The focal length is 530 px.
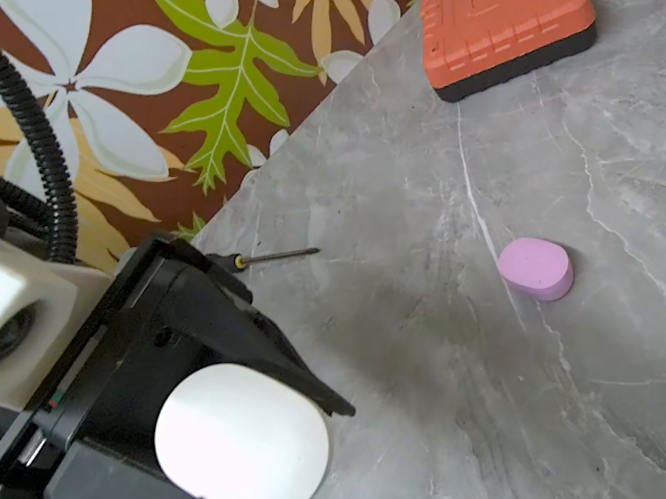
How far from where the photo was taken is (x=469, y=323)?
0.419 metres

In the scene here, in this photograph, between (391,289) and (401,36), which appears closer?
(391,289)

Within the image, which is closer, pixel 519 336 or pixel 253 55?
pixel 519 336

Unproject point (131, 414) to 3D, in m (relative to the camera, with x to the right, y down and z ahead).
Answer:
(-0.072, 0.059, 0.232)

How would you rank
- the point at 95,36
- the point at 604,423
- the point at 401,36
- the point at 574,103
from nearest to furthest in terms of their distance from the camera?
the point at 604,423, the point at 574,103, the point at 95,36, the point at 401,36

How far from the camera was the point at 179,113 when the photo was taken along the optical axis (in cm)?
74.8

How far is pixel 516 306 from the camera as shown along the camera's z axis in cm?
40.1

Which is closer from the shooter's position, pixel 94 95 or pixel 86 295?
pixel 86 295

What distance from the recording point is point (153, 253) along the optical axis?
0.244 metres

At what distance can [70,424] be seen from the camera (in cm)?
21.7

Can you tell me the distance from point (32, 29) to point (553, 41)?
543 millimetres

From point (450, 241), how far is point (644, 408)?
22.3 cm

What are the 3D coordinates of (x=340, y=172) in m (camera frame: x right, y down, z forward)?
(0.015, -0.086, 0.643)

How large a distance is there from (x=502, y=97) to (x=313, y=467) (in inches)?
18.35

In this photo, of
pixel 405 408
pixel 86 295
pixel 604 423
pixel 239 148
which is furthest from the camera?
pixel 239 148

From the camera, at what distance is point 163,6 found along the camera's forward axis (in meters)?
0.696

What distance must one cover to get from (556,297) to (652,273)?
0.240 ft

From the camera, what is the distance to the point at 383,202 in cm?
56.8

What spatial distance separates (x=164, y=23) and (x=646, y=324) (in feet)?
2.078

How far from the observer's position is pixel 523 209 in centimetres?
45.0

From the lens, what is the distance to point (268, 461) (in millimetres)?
191

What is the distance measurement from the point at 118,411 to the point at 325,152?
49.2 cm

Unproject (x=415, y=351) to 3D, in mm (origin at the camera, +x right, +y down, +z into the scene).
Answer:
(71, 79, 436)
